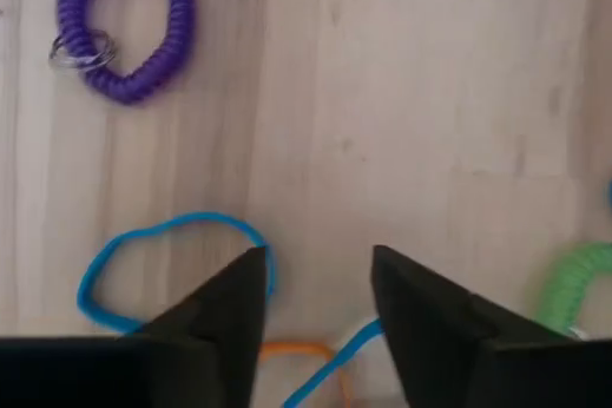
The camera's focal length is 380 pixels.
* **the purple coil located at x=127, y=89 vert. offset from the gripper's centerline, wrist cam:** 2 inches up
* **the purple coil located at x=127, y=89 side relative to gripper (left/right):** left
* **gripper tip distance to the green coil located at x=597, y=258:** 4 inches
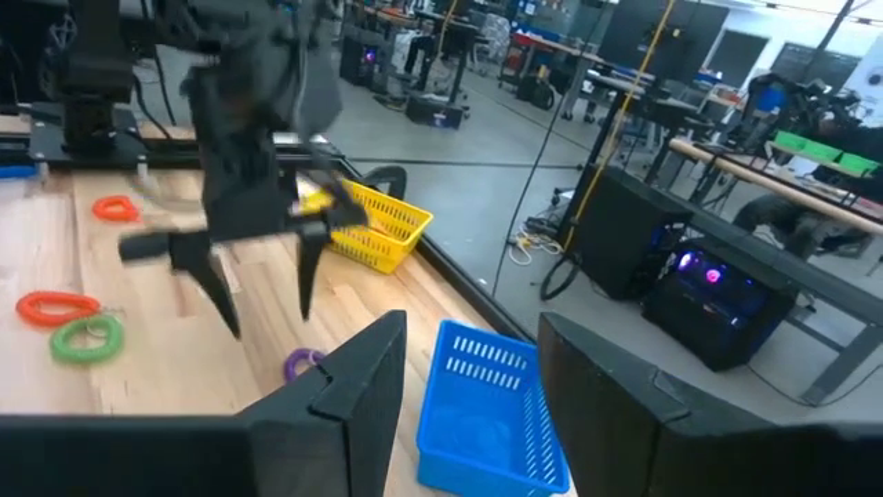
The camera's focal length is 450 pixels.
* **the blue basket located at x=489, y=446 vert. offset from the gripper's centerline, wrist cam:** 10 inches down
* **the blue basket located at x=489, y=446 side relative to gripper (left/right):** right
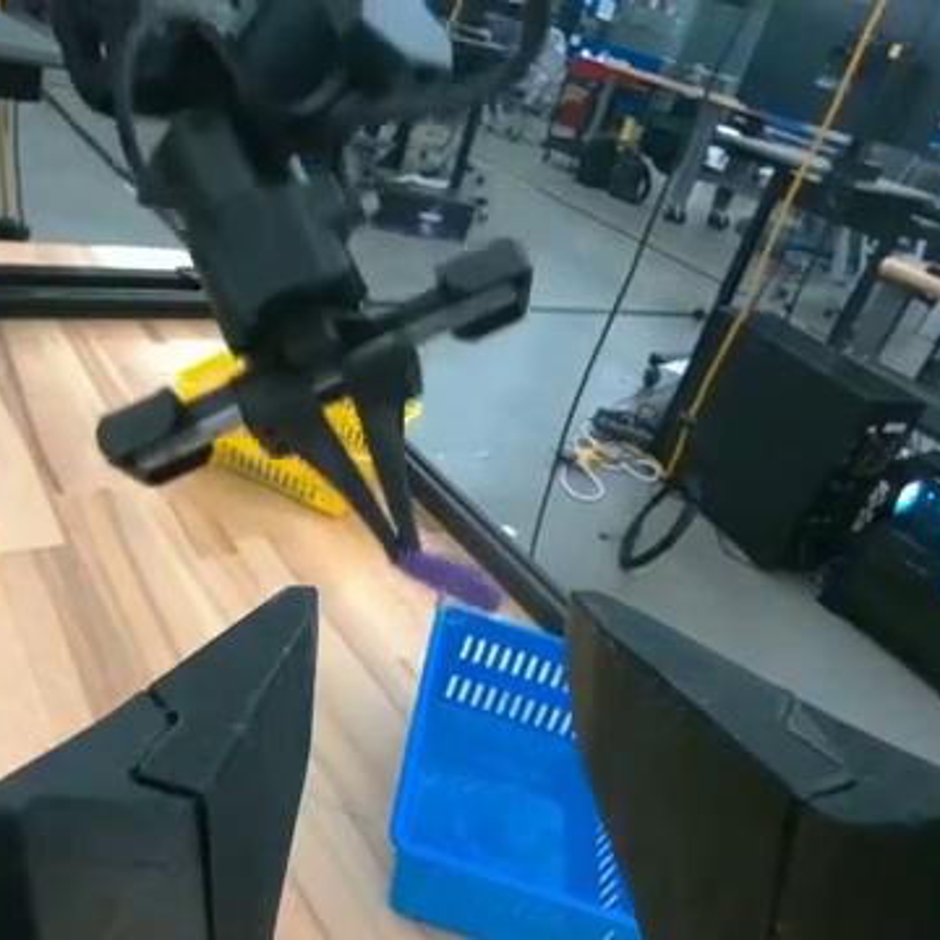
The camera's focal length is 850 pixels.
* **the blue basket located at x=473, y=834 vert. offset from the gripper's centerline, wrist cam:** 9 inches down
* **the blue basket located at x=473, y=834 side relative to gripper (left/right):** right
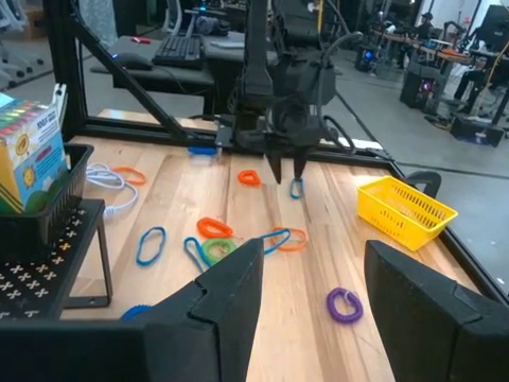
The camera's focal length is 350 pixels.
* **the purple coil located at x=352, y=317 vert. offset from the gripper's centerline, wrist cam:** 9 inches down
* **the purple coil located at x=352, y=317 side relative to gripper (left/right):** right
